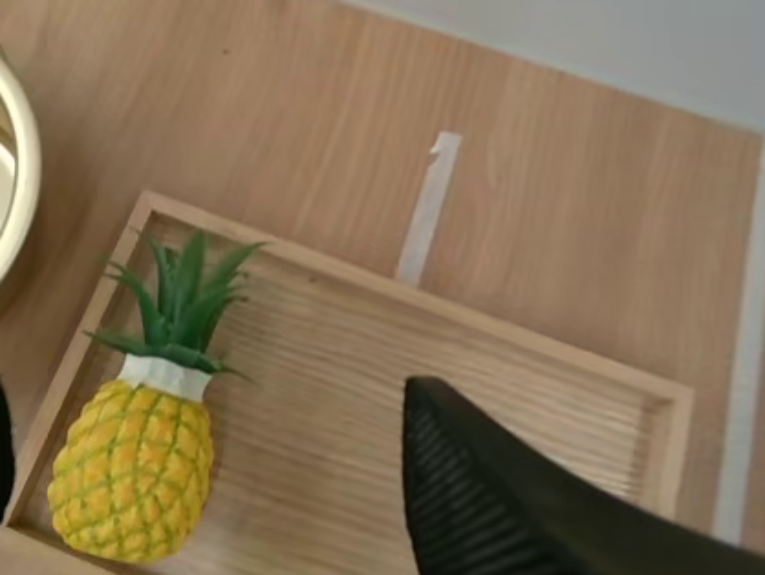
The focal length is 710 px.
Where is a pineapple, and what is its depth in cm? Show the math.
Position in the image: (129, 488)
Edges: (111, 559), (188, 241)
Span in pixels = √((188 − 111)² + (559 − 241)²) = 327 px
Actual span ≈ 11.9 cm
Depth = focal length × actual span ÷ span in pixels = 710 × 11.9 ÷ 327 = 25.8 cm
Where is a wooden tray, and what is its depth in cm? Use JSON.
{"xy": [295, 553], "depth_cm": 29.6}
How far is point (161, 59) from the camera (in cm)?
38.5
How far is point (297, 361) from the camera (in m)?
0.32
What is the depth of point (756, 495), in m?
0.31
